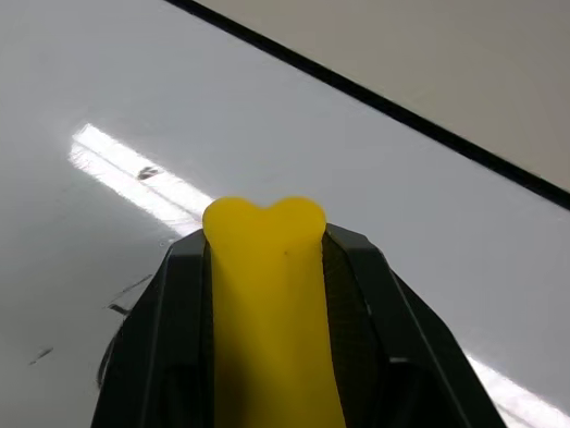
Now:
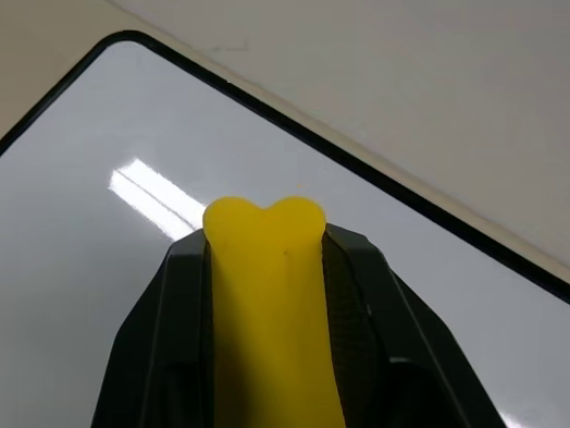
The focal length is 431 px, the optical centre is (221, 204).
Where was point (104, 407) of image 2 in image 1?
on the gripper
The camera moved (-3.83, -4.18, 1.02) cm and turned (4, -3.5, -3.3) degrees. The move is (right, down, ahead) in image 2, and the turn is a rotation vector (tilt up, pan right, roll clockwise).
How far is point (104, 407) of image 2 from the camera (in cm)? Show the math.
In image 1: it moves with the camera, so can't triangulate
Depth by eye ≈ 5.8 cm
